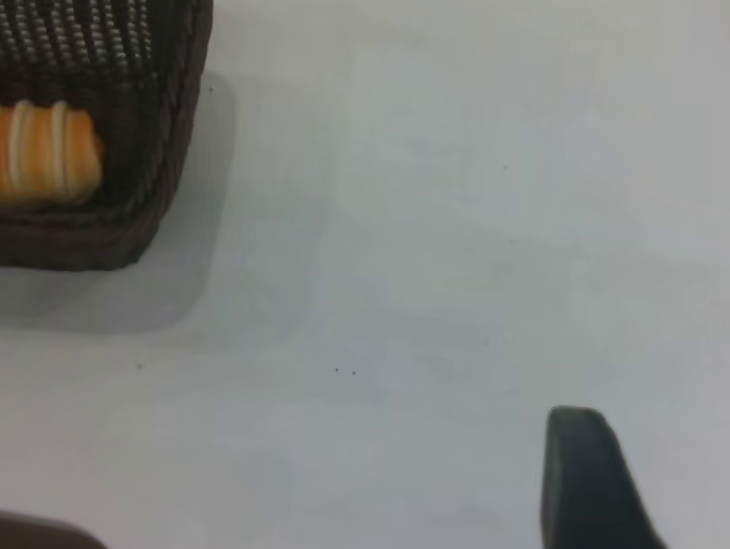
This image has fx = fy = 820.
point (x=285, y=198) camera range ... 21 in
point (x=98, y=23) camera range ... 20 in
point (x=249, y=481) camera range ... 17 in
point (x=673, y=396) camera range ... 18 in
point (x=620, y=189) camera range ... 21 in
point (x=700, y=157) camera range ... 22 in
